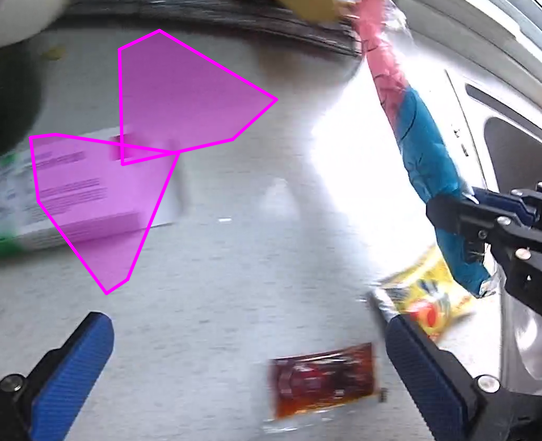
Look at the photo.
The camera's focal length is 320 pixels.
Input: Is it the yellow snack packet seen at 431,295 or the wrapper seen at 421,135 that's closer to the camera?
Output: Looks like the wrapper.
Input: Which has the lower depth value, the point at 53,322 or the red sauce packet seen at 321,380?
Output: Should be the point at 53,322.
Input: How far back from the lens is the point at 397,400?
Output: That's 0.168 m.
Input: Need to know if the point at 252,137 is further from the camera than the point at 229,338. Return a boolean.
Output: true
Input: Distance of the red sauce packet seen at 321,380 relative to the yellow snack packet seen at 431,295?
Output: About 0.098 m.
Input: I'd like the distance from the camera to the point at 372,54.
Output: Around 0.161 m.
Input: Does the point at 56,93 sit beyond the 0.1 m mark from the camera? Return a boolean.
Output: true
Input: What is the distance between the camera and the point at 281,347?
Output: 0.162 m, roughly.
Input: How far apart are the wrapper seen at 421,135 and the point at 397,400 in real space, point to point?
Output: They're about 0.156 m apart.
